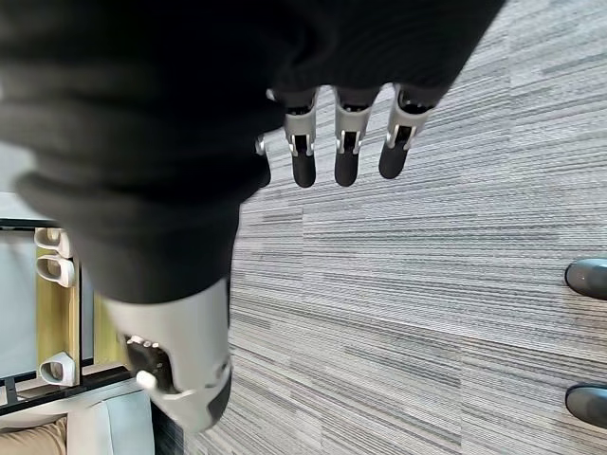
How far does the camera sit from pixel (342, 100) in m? 0.114
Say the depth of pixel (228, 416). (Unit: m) 1.086
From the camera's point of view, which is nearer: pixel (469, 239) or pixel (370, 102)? pixel (370, 102)
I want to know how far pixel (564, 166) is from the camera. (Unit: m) 0.469
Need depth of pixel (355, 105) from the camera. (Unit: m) 0.120
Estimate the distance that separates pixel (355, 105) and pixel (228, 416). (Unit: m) 1.216
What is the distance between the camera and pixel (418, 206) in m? 0.631
